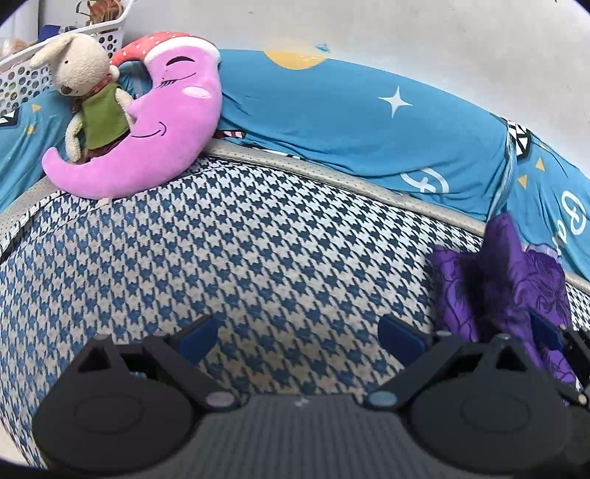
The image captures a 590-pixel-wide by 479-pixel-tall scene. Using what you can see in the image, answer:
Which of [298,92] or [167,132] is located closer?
[167,132]

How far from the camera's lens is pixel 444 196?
37.8 cm

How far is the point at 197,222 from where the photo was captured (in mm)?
315

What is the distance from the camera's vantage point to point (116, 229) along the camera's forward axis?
28.0 cm

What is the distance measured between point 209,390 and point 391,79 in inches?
17.60

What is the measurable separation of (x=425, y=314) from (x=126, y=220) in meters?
0.36

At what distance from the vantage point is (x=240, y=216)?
0.33 m

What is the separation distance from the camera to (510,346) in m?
0.07

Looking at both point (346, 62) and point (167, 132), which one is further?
point (346, 62)

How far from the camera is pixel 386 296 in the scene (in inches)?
10.80

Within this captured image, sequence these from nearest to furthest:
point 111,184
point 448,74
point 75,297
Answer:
1. point 75,297
2. point 111,184
3. point 448,74

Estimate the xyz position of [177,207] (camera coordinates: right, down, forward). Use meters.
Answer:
(-0.158, -0.060, 0.322)

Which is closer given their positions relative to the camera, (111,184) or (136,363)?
(136,363)

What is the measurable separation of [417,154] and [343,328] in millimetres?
281

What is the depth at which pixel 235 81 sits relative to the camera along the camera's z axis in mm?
400

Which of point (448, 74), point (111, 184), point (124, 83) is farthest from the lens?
point (124, 83)

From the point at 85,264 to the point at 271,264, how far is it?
221 millimetres

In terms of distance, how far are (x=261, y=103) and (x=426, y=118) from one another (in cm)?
26.6

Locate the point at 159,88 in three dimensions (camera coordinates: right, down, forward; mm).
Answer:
(-206, -241, 306)

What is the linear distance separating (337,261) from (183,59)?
377 millimetres

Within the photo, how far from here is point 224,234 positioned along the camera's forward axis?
0.31 metres

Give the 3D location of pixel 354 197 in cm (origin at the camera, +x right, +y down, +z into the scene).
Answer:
(7.6, -8.2, 38.6)

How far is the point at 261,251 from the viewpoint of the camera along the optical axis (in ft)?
0.98
